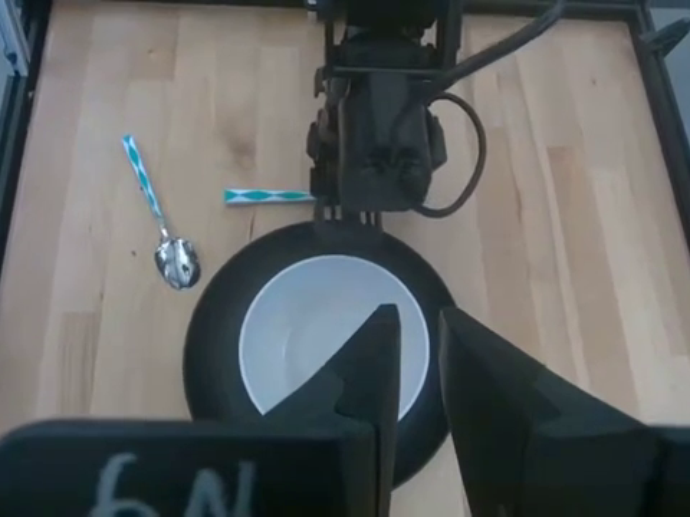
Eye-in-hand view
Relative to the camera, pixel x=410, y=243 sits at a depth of 49 cm.
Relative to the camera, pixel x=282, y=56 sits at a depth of 55 cm.
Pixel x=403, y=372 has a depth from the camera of 38 cm.
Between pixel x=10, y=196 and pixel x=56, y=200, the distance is 4 cm.
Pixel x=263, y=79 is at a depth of 54 cm.
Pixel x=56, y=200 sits 49 cm from the camera.
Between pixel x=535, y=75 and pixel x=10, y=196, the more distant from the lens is pixel x=535, y=75.
